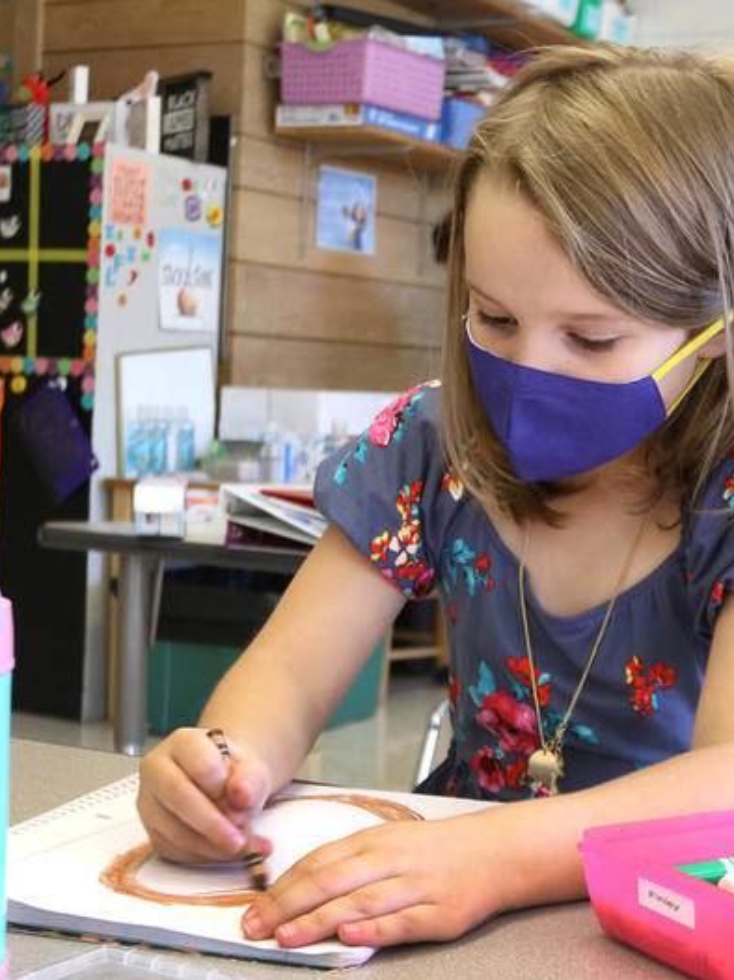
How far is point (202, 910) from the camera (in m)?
0.873
